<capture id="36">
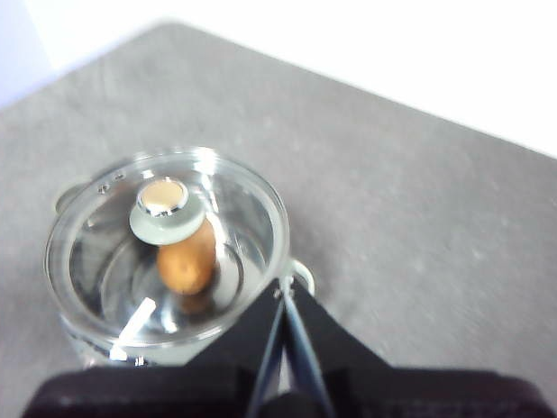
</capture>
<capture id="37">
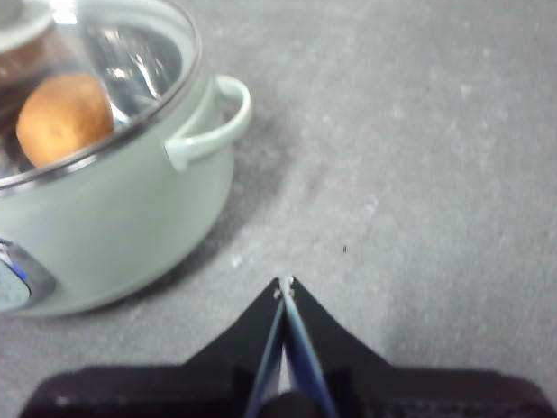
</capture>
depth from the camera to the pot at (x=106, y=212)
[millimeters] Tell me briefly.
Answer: I'd estimate 229 millimeters.
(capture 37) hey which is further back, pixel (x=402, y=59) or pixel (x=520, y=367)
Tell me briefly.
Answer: Pixel (x=402, y=59), I'd say.
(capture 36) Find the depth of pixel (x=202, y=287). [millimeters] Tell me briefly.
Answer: I'd say 450 millimeters.
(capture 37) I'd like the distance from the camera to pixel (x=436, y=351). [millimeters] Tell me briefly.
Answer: Maybe 266 millimeters.
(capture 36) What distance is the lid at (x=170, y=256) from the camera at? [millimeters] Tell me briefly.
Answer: Estimated at 437 millimeters.
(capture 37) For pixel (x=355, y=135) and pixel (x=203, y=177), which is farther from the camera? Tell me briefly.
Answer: Probably pixel (x=355, y=135).
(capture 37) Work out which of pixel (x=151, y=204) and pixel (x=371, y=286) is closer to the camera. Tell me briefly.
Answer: It's pixel (x=151, y=204).
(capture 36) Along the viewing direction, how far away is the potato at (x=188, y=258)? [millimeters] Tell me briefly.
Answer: Somewhere near 436 millimeters.
